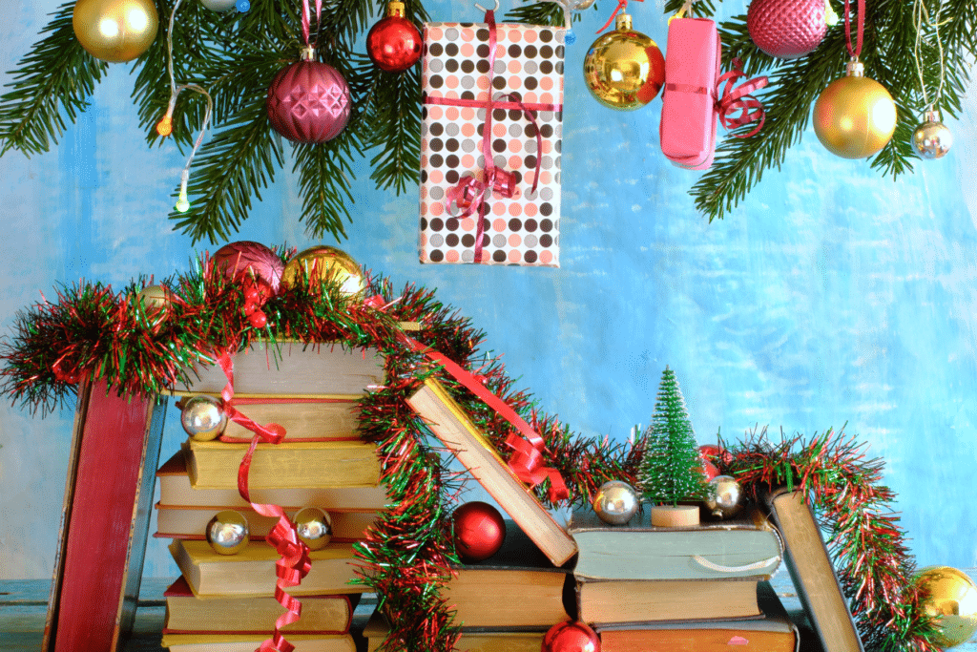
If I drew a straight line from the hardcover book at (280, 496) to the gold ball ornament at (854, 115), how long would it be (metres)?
approx. 0.496 metres

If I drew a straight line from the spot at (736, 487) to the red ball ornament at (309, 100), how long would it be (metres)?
approx. 0.409 metres

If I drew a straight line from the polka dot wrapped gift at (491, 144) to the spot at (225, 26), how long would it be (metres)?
approx. 0.222 metres

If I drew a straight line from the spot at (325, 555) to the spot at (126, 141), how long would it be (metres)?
approx. 0.573 metres

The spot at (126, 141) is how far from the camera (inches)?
approx. 47.7 inches

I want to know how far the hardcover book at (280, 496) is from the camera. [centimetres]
approx. 83.0 centimetres

